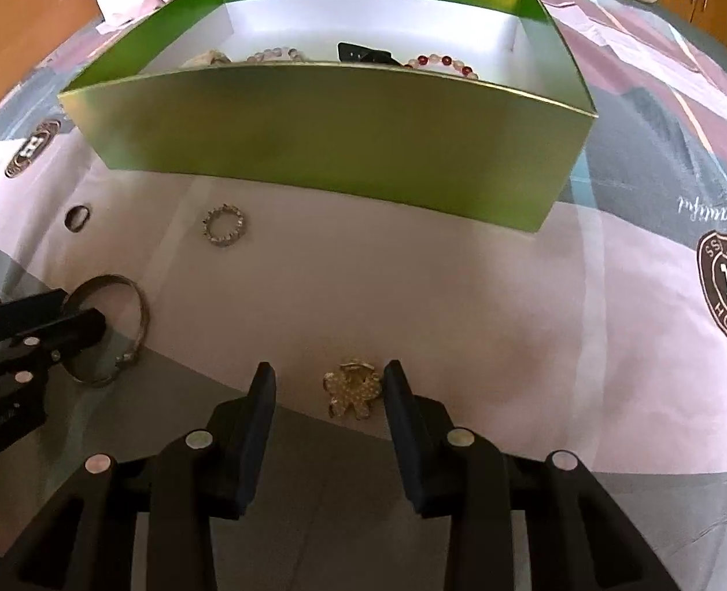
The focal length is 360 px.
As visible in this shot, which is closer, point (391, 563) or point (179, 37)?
point (391, 563)

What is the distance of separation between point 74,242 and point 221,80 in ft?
0.470

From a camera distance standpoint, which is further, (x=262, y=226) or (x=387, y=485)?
(x=262, y=226)

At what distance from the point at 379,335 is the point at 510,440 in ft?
0.218

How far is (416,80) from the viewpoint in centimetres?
10.1

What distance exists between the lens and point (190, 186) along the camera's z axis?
17.6cm

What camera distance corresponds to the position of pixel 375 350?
136 millimetres

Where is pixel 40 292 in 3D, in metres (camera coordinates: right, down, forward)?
(-0.196, 0.000, 0.150)

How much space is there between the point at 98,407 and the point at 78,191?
0.162 metres

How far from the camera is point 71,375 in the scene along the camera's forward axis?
5.07 inches

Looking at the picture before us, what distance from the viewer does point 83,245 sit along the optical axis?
6.43 inches

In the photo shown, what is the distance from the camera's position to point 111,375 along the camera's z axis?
0.131 metres

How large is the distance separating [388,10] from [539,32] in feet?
0.454

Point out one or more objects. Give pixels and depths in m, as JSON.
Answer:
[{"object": "green box", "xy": [337, 135], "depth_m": 0.134}, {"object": "gold brooch", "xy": [351, 388], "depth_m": 0.129}, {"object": "black strap", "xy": [366, 54], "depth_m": 0.204}]

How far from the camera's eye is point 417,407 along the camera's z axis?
0.299 ft

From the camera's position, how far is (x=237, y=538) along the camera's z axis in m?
0.104

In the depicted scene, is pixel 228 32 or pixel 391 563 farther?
pixel 228 32

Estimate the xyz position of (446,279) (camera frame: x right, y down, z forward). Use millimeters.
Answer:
(35, -7, 148)
